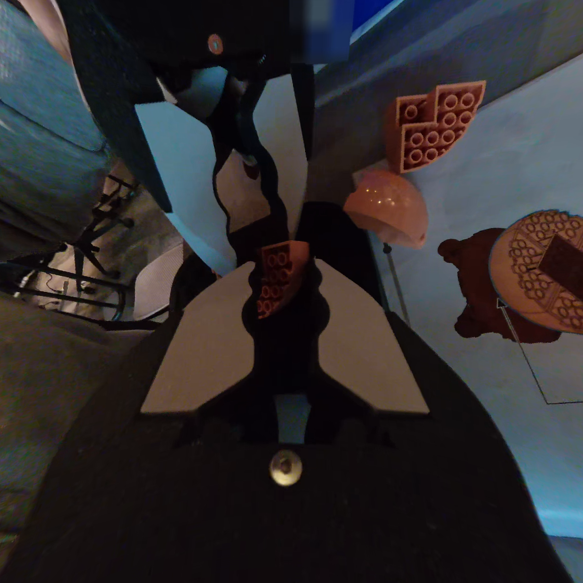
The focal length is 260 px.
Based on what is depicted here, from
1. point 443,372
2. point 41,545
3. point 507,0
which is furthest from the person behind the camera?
point 507,0

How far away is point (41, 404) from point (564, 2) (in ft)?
1.200

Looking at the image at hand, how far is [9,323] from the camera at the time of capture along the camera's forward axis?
177 mm

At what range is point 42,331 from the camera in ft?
0.612

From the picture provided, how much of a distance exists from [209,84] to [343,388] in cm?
14.5

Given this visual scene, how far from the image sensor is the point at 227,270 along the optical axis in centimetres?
14.9

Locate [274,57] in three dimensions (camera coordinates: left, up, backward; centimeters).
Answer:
(0.7, 10.3, -11.3)

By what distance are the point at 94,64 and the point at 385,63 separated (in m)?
0.191

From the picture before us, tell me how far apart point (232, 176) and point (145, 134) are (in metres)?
0.168

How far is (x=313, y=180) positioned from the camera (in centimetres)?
20.1

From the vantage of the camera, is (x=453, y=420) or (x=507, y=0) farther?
(x=507, y=0)

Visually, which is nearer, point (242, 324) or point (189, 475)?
point (189, 475)

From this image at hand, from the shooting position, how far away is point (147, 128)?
0.322 feet

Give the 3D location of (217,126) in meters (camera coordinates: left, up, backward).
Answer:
(0.041, 0.093, -0.145)

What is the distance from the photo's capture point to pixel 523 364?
11.2 centimetres

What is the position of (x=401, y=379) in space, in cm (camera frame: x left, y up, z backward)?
(-2.9, -2.3, -7.0)

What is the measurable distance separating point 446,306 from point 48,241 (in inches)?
13.53

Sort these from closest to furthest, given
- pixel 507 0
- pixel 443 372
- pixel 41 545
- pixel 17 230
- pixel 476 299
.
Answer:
pixel 41 545, pixel 443 372, pixel 476 299, pixel 507 0, pixel 17 230

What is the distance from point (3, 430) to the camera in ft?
0.469

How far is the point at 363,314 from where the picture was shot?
92mm

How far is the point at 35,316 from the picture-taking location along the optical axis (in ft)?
0.640

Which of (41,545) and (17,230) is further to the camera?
(17,230)

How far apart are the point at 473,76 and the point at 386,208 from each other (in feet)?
0.348
